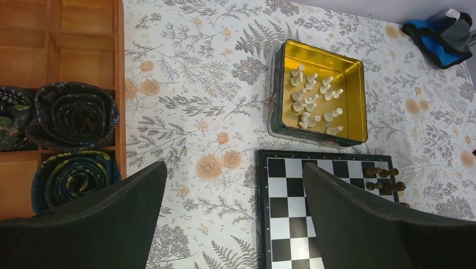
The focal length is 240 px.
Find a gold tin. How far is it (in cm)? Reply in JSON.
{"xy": [353, 78], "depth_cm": 48.0}
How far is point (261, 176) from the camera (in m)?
0.389
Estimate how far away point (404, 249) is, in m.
0.060
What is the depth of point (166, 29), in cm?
42.4
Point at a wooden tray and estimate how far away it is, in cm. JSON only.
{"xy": [62, 33], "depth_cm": 32.8}
